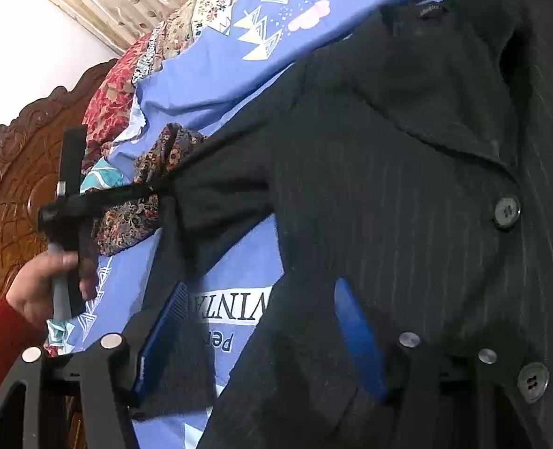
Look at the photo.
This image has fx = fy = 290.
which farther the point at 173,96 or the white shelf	Not visible.
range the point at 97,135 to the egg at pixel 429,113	Egg not found.
